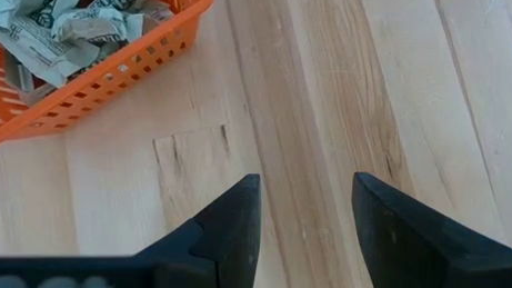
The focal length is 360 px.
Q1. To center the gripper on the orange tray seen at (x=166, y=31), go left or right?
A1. Left.

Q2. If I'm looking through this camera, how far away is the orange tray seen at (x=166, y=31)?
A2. 14.1 cm.

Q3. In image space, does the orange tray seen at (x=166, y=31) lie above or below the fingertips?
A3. Above.

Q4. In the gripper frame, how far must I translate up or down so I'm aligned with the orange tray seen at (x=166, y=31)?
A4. 4.2 cm up.

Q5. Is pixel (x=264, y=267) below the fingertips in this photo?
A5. Yes.

